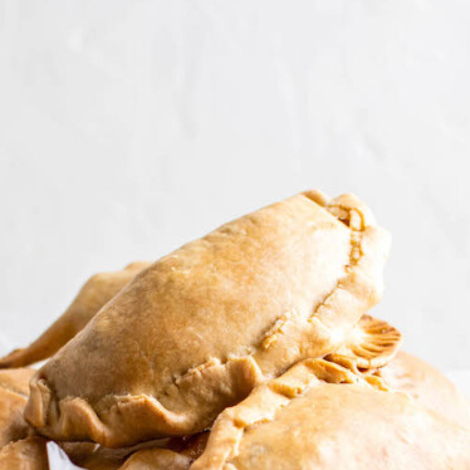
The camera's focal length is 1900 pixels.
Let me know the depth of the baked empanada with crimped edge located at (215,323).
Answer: Roughly 71.2 centimeters.
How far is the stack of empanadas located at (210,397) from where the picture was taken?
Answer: Roughly 71.0 centimeters.
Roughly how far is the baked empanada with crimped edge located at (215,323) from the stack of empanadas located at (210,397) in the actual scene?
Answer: Roughly 2.8 centimeters.
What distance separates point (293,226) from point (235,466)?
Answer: Roughly 11.5 centimeters.
